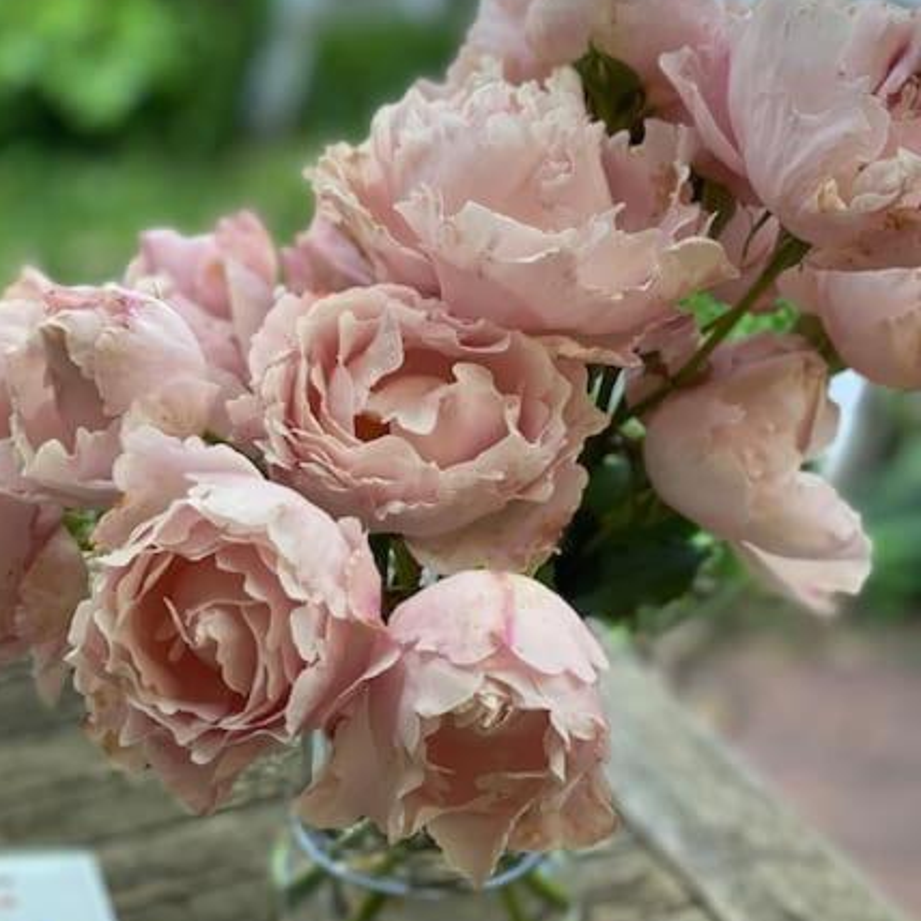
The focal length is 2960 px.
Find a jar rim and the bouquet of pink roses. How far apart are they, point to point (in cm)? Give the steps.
Jar rim: at (399, 883), depth: about 93.6 cm
Bouquet of pink roses: at (444, 407), depth: about 75.7 cm
Offset in the image plane: about 15.3 cm
Depth offset = 93.6 - 75.7 = 17.9 cm
Distance = sqrt(offset in the image plane^2 + depth offset^2) = sqrt(15.3^2 + 17.9^2) = 23.5 cm
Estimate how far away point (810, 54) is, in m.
0.763
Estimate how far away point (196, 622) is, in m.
0.742
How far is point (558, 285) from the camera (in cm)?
75.8
